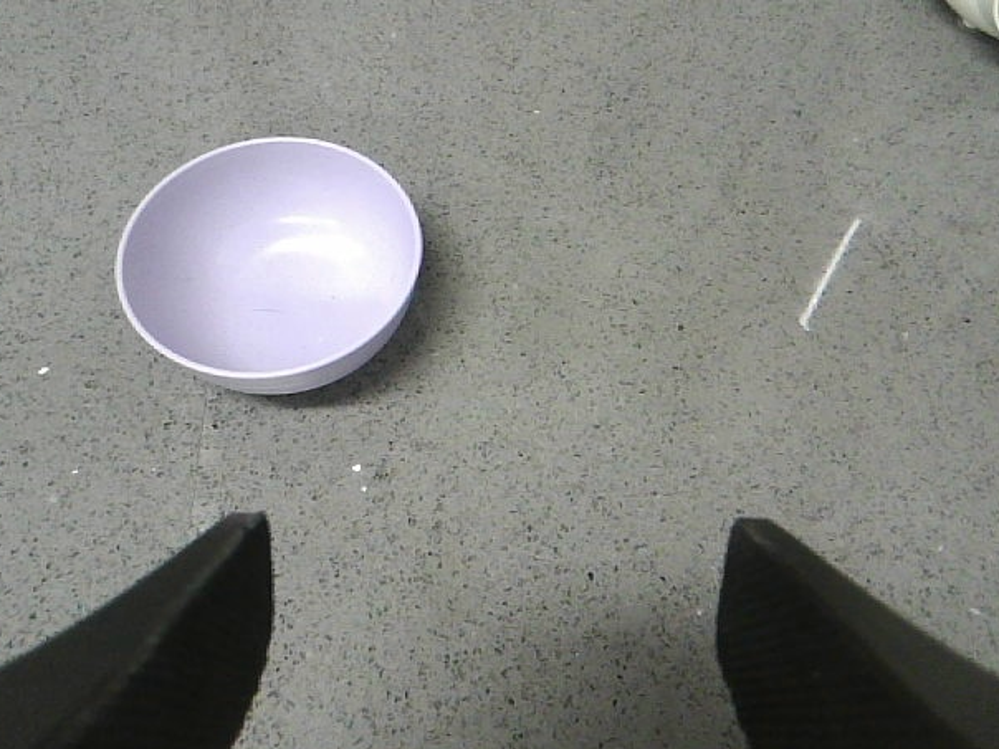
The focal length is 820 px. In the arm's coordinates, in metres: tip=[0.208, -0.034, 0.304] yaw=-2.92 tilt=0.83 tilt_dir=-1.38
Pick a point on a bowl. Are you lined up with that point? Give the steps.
Bowl: at (267, 265)
Where the gripper would land if lowered vertically: (466, 702)
Offset right in the picture ≈ -0.107 m
Offset up in the picture ≈ 0.206 m
Picture right, in the arm's axes = (cos(yaw), sin(yaw)) = (cos(-2.92), sin(-2.92)) = (-0.976, -0.220)
Picture up, in the arm's axes = (-sin(yaw), cos(yaw)) = (0.220, -0.976)
Move = offset right × picture right + offset up × picture up = -0.107 × (-0.976, -0.220) + 0.206 × (0.220, -0.976) = (0.150, -0.178) m
Goal = tip + move = (0.208, -0.034) + (0.150, -0.178) = (0.358, -0.212) m
Distance to move = √(0.150² + (-0.178)²) = 0.233 m
Lined up (within 0.02 m)? 0.233 ≥ 0.02, so no
